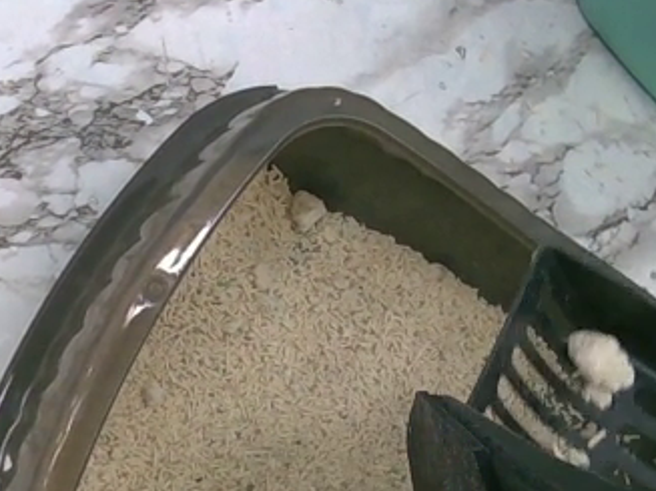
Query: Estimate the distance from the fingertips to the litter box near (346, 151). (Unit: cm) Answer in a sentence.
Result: The gap from the gripper tips to the litter box is around 20.3 centimetres.
